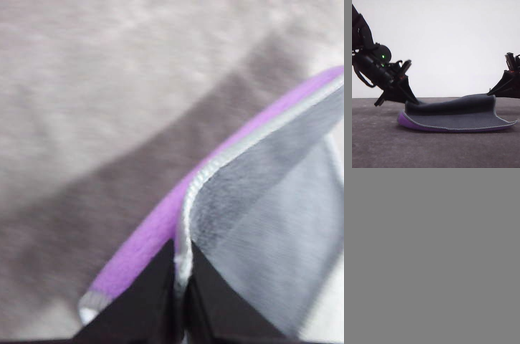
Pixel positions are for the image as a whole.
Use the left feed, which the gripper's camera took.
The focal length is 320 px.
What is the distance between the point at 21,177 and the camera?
11.8 centimetres

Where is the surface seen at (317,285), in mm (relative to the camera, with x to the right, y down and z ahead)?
(114, 89, 255)

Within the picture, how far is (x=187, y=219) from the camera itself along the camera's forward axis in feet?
0.370

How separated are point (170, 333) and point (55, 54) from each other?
109 mm

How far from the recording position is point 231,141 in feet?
0.624

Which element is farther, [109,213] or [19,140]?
[109,213]

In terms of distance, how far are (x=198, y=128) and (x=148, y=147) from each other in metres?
0.038

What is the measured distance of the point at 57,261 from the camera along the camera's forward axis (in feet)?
0.410

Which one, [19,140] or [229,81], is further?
[229,81]

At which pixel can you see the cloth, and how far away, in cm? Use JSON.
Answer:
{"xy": [277, 201], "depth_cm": 22.5}

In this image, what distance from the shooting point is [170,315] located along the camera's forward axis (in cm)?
9.4

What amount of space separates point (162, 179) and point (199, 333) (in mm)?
92

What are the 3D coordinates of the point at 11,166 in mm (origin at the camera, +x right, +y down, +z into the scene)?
(-56, -2, 116)

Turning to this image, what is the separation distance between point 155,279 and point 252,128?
125 mm

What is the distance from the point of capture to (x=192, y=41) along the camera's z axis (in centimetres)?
18.3

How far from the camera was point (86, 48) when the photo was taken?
0.139m

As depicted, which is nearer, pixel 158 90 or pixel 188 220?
pixel 188 220

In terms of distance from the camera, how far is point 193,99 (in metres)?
0.181
